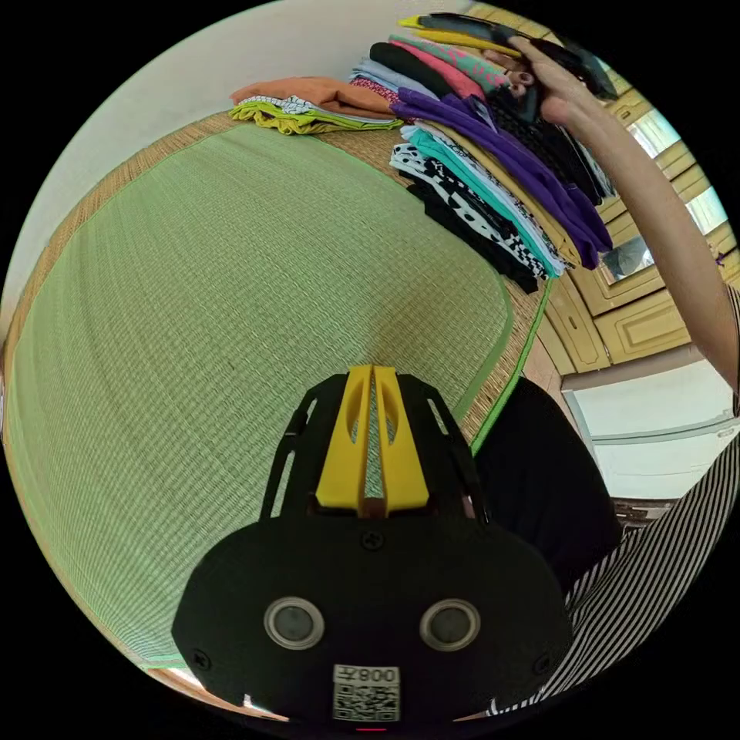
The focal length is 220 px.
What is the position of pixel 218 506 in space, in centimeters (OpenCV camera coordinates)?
(-15.4, 13.0, 16.0)

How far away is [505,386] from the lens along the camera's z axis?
0.27 metres

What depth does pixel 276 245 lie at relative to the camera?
223 mm

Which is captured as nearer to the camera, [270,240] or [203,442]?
[203,442]

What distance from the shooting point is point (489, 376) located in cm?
26.1

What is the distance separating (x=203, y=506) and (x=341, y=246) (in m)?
0.33

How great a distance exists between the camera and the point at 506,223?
10.50 inches

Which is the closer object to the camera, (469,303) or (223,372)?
(223,372)

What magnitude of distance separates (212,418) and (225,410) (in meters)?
0.02

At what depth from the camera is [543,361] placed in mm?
1233

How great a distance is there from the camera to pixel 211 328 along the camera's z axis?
189mm

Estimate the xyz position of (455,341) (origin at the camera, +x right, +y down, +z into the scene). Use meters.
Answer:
(0.104, -0.044, 0.258)

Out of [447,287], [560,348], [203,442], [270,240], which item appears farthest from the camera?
[560,348]

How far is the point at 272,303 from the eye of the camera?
21.1 centimetres

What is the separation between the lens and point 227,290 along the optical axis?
20.0cm

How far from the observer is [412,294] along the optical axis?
255mm

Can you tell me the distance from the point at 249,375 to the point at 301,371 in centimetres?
5.3

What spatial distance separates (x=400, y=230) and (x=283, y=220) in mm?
166

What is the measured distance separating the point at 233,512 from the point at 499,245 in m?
0.52

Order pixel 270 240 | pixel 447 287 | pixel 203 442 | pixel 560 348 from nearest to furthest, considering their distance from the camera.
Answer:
pixel 203 442, pixel 270 240, pixel 447 287, pixel 560 348

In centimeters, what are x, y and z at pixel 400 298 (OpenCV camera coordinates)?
(3.3, -9.3, 24.9)

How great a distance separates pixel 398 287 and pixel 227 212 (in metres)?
0.27

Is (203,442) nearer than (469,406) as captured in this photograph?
Yes
